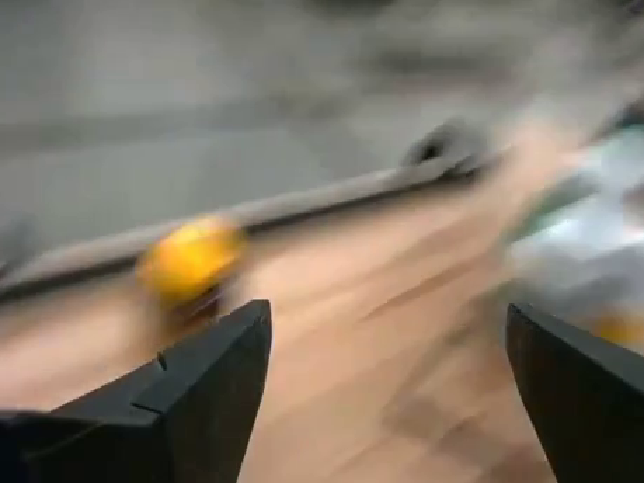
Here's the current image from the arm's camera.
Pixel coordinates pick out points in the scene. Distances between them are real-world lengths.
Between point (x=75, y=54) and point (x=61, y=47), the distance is 0.2ft.
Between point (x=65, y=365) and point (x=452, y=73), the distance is 10.8ft.
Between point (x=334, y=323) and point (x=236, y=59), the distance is 7.7ft.
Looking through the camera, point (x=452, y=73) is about 10.5ft away.
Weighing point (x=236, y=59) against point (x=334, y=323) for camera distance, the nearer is point (x=334, y=323).
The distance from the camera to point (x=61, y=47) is 7.1ft.
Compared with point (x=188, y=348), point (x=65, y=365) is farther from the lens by 1.0ft.
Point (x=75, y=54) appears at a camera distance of 7.1ft.
